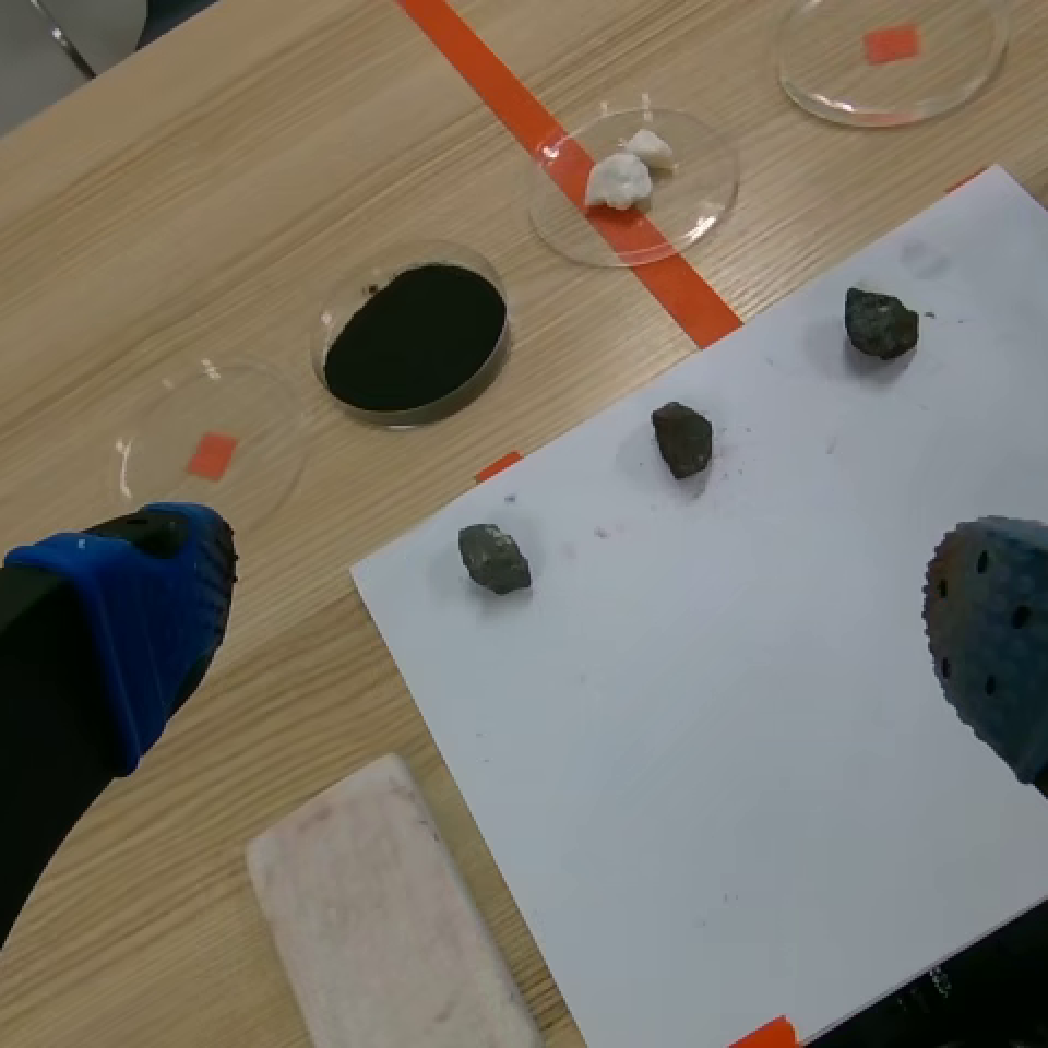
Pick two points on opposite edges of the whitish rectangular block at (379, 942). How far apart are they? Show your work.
True size ≈ 6.5 cm
Edge pixels: (291, 987), (471, 897)
Size in pixels = √((471 − 291)² + (987 − 897)²) = 201 px
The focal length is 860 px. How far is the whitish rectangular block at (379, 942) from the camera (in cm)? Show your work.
Depth = focal length × true size ÷ size in pixels = 860 × 6.5 ÷ 201 = 27.8 cm
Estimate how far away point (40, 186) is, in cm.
48.5
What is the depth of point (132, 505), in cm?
37.8
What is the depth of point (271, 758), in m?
0.32
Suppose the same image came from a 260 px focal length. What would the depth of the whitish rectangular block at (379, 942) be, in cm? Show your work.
Depth = focal length × true size ÷ size in pixels = 260 × 6.5 ÷ 201 = 8.4 cm
